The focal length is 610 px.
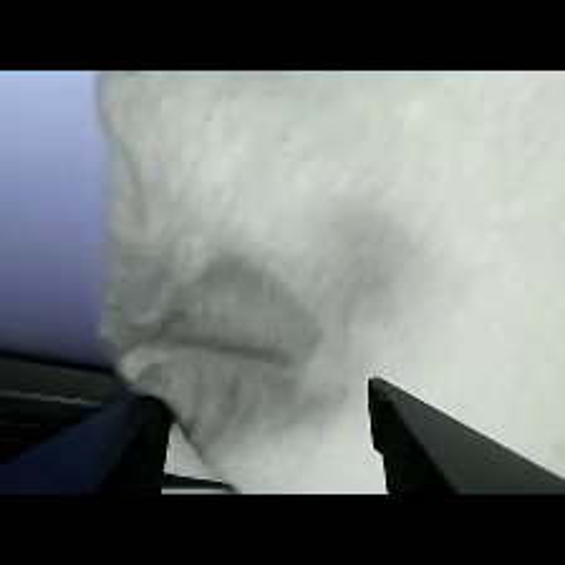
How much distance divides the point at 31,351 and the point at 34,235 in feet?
0.11

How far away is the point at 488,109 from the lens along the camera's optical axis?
16.2cm

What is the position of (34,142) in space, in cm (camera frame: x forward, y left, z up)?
(11.8, 4.5, 2.9)

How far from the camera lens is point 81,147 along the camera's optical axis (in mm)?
122

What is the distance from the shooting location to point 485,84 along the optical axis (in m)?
0.16

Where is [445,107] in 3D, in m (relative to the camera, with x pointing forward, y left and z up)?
(0.154, -0.046, 0.047)

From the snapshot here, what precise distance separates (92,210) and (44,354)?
43 mm

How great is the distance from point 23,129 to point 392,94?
0.08 metres

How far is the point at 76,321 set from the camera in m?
0.15

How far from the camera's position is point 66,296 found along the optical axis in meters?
0.14

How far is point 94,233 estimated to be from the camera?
13.5 cm

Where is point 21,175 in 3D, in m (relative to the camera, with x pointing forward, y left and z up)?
(0.121, 0.048, 0.024)

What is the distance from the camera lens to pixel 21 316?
0.14m

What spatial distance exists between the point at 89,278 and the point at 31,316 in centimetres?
1.7

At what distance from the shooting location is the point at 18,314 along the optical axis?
141mm

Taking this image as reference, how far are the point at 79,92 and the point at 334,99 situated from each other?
0.06m

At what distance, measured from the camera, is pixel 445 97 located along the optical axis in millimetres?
152

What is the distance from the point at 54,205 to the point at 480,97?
0.11 m
